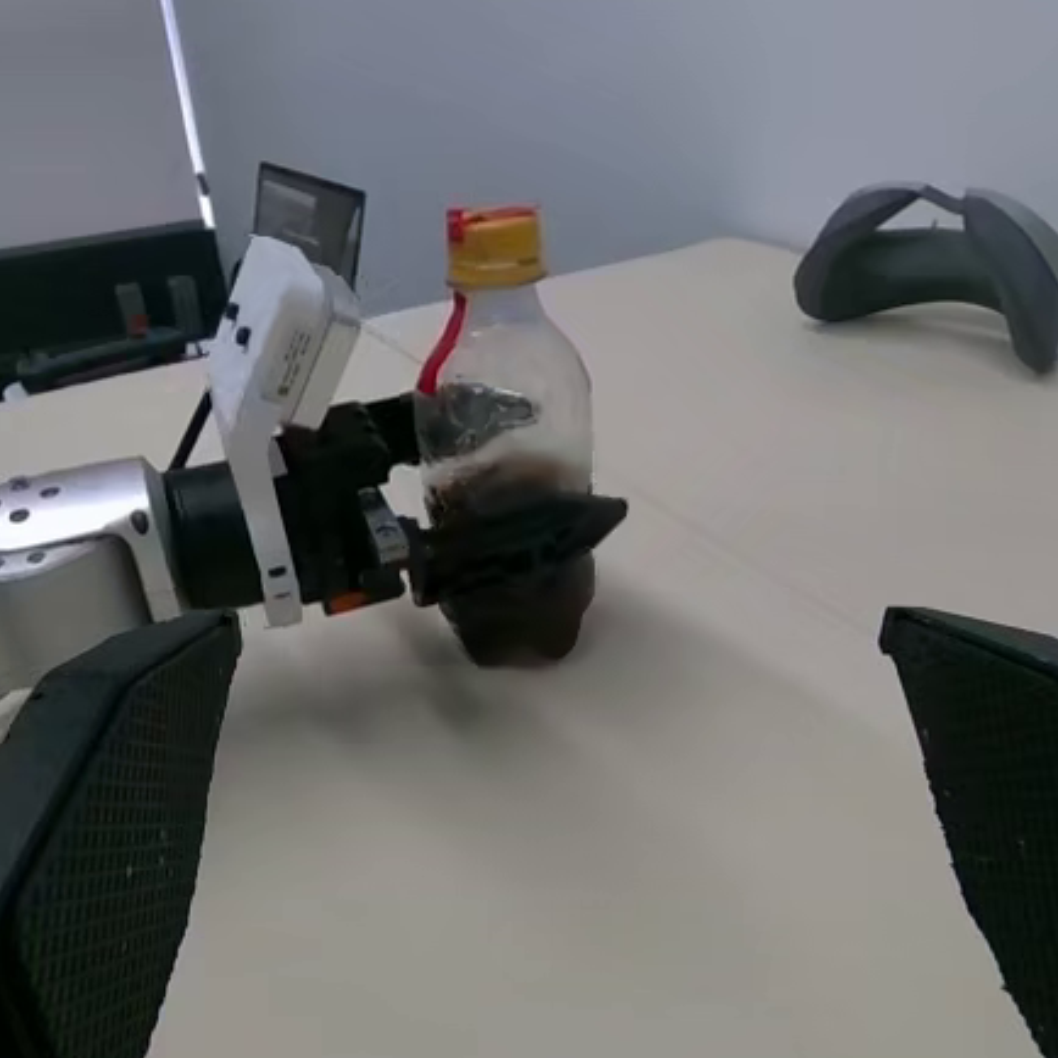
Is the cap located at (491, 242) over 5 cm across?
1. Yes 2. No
2.
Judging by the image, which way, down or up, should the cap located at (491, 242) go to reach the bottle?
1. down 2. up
1.
